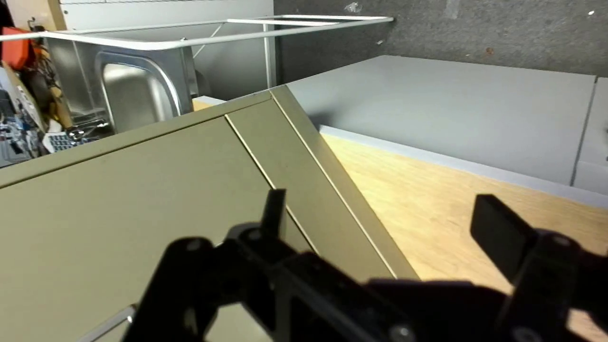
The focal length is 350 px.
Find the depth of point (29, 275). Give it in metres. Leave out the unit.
0.258

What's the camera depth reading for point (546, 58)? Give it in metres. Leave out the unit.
1.105

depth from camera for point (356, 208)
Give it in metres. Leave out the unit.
0.474

